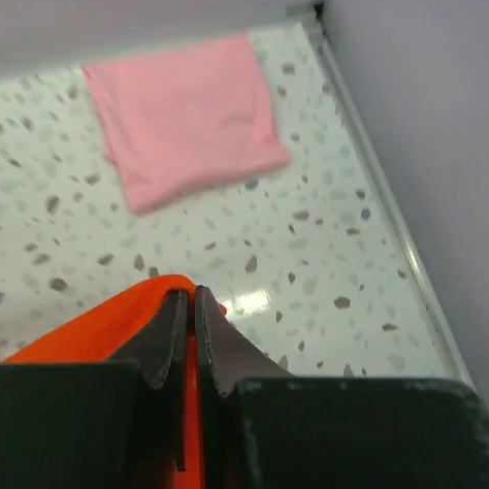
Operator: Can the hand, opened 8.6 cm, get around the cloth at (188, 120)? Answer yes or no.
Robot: no
